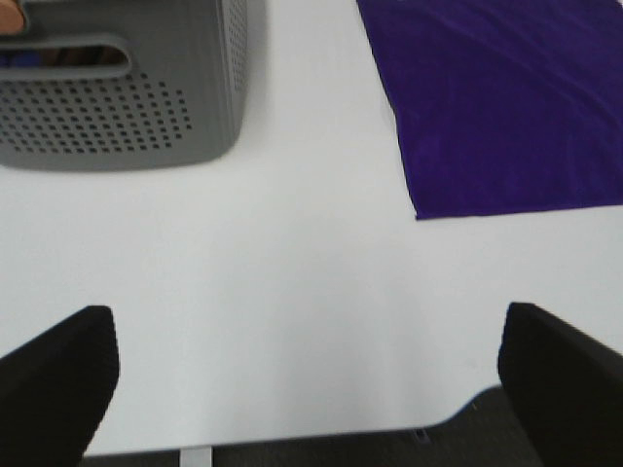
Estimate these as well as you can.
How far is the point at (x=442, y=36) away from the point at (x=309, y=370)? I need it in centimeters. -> 40.2
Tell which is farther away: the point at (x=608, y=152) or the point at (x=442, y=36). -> point at (x=442, y=36)
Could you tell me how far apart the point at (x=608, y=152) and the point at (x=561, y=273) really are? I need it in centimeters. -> 14.8
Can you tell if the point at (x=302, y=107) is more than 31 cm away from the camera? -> yep
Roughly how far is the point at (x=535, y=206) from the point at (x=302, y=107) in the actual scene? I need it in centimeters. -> 23.7
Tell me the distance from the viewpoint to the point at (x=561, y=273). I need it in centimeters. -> 39.3
